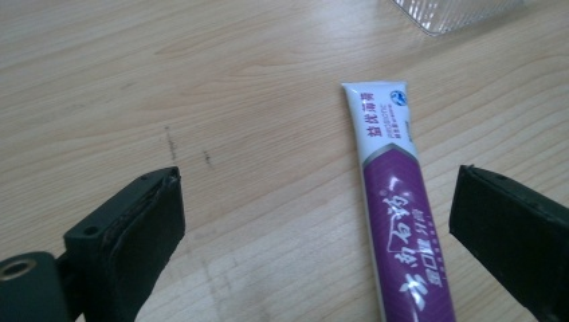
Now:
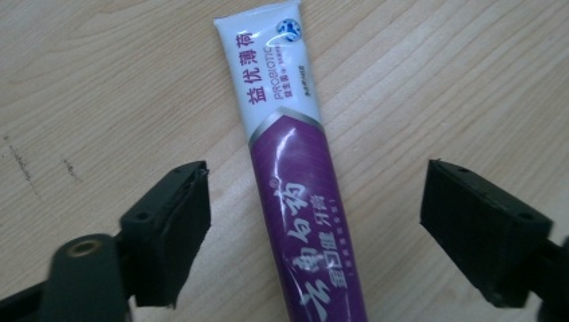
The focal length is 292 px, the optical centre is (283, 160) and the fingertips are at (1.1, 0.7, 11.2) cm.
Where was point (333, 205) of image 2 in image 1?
[429, 220]
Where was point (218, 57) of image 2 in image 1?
[338, 107]
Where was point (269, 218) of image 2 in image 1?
[373, 221]
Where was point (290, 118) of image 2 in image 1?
[398, 151]
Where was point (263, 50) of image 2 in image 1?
[380, 105]
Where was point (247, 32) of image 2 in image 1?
[369, 92]
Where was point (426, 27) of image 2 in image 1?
[500, 118]
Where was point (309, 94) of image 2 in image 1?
[411, 141]
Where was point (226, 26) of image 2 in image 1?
[351, 87]
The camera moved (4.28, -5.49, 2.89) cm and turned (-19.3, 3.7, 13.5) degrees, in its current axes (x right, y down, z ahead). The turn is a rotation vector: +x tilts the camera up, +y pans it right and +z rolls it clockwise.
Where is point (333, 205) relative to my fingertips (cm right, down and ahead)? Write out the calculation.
Match in image 1: (429, 220)
Lens distortion: small
Corrected for the turn = (429, 220) rotated by (19.3, -3.7, -13.5) degrees = (405, 88)
Parallax in y = 88 - 205 = -117 px
Pixels from centre = 88 - 160 = -72 px
Depth = (focal length × move down - pixels from centre × move ahead) / parallax = (292 × (-5.49) - (-72) × 2.89) / (-117) = (-1603.08 - (-208.08)) / (-117) = -1395 / (-117) = 11.9 cm
Right of the camera = (x - centre x) × depth / focal length = (333 - 283) × 11.9 / 292 = 2.0 cm
Down from the camera = (y - centre y) × depth / focal length = (205 - 160) × 11.9 / 292 = 1.8 cm
From the fingertips = (right, down, depth) - fingertips = (2.0, 1.8, 11.9) - (1.1, 0.7, 11.2) = (0.9, 1.1, 0.7) cm
Is that point where the fingertips would close? maybe
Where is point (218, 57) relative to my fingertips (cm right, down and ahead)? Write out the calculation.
Match in image 1: (338, 107)
Lens distortion: small
Corrected for the turn = (338, 107) rotated by (19.3, -3.7, -13.5) degrees = (297, -15)
Parallax in x = 297 - 218 = 79 px
Pixels from centre = 297 - 283 = 14 px
Depth = (focal length × move right - pixels from centre × move ahead) / parallax = (292 × 4.28 - 14 × 2.89) / 79 = (1249.76 - 40.46) / 79 = 1209.3 / 79 = 15.3 cm
Right of the camera = (x - centre x) × depth / focal length = (218 - 283) × 15.3 / 292 = -3.4 cm
Down from the camera = (y - centre y) × depth / focal length = (57 - 160) × 15.3 / 292 = -5.4 cm
From the fingertips = (right, down, depth) - fingertips = (-3.4, -5.4, 15.3) - (1.1, 0.7, 11.2) = (-4.5, -6.1, 4.1) cm
Is that point where the fingertips would close? no
